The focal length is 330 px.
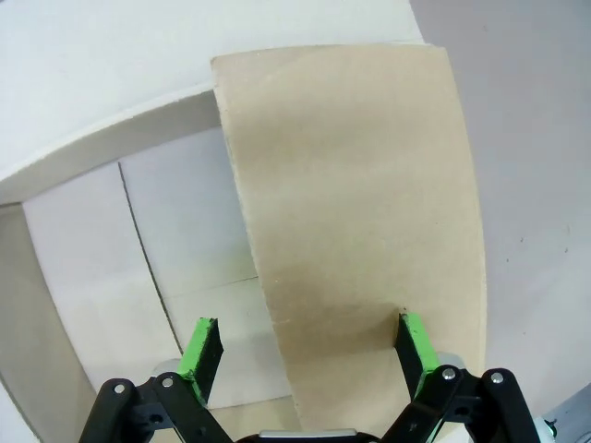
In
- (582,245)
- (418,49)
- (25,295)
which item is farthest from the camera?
(582,245)

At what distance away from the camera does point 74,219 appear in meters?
0.248

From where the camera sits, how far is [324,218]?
0.124 metres

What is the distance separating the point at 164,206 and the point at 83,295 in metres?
0.122

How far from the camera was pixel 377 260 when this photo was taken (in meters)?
0.135

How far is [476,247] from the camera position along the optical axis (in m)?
0.159

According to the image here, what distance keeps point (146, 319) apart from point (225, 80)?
0.236 metres

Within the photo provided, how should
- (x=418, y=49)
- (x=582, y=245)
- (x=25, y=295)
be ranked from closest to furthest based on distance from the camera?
(x=418, y=49) → (x=25, y=295) → (x=582, y=245)

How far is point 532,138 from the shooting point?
0.846 ft

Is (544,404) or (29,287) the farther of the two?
(544,404)

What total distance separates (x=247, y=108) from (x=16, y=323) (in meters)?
0.270

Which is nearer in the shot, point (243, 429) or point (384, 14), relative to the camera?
point (384, 14)

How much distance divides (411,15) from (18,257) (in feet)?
1.156

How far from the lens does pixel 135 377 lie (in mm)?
278

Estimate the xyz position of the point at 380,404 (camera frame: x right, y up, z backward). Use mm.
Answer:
(43, -88, -148)

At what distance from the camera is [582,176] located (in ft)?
0.880

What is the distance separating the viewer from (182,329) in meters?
0.272

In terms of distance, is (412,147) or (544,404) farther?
(544,404)

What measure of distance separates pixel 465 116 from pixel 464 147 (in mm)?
132

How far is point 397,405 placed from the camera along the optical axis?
15.0cm

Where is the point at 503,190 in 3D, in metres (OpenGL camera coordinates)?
(0.191, 0.036, -0.266)

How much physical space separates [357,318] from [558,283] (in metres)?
0.311

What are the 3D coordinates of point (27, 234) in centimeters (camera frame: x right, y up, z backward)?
(-25.6, -0.5, -24.5)
